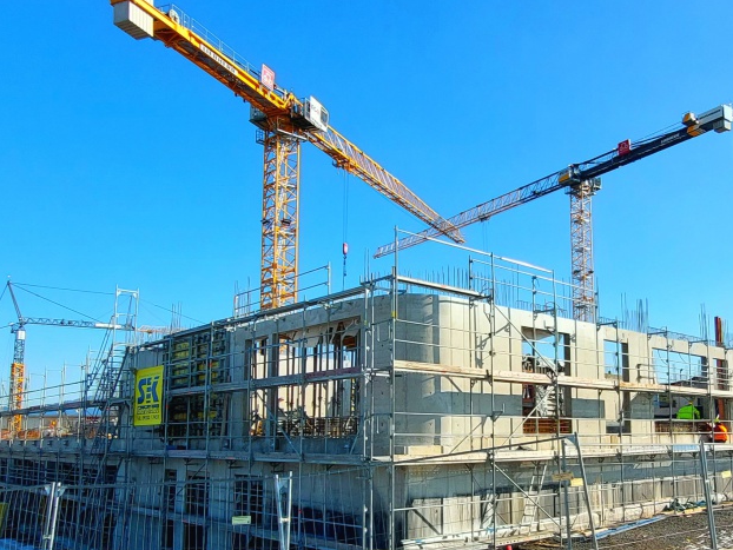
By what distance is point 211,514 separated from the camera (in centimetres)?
1756

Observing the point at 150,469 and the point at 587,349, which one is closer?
the point at 587,349

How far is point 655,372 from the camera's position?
19.7 meters

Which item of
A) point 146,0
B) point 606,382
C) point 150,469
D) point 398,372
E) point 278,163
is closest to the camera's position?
point 398,372

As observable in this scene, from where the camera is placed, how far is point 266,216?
3845 cm

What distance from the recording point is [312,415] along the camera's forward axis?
16.7 m

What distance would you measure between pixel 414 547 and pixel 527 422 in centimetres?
571

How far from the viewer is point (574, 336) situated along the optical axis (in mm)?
17202

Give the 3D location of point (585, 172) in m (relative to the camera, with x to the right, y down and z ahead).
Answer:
(15.96, -7.38, 44.35)

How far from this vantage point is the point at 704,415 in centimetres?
2249

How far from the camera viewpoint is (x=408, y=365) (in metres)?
12.7

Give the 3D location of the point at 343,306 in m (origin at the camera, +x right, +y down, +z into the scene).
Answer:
(-0.48, 0.84, 15.55)

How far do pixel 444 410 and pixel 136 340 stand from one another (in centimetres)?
2087

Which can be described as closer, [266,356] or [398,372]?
[398,372]

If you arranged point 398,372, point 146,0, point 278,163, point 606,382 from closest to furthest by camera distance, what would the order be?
point 398,372, point 606,382, point 146,0, point 278,163

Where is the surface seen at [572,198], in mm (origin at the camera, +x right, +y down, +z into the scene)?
(15637, -5727, 46118)

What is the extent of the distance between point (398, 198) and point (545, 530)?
3613 centimetres

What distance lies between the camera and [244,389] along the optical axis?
16.8 metres

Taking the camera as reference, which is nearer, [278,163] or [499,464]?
[499,464]

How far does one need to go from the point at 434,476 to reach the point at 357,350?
3.33 metres

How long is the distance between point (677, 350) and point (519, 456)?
36.5ft

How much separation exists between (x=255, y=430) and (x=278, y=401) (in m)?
1.14

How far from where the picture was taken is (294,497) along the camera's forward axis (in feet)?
50.0
